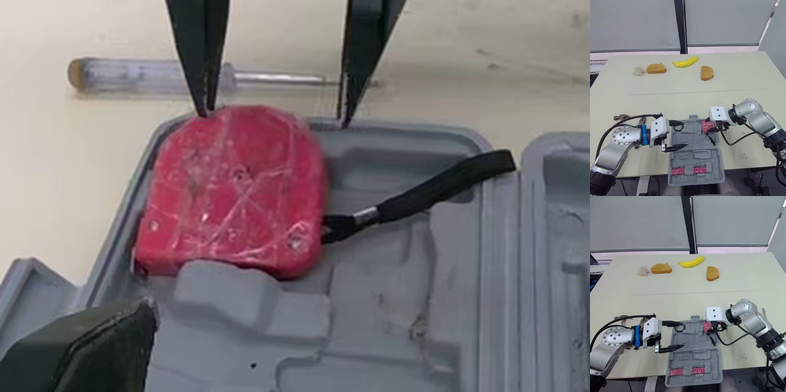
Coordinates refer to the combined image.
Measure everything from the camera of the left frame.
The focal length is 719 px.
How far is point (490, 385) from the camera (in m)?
0.19
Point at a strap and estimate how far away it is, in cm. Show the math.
Position in the image: (418, 194)
Opposite edges: (322, 236), (513, 155)
Apparent span = √((513 - 322)² + (236 - 155)²) = 207 px
True span ≈ 6.6 cm
Distance = focal length × true span / apparent span = 719 × 6.6 / 207 = 22.9 cm
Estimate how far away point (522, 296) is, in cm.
19.8
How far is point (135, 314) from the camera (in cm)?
9.1
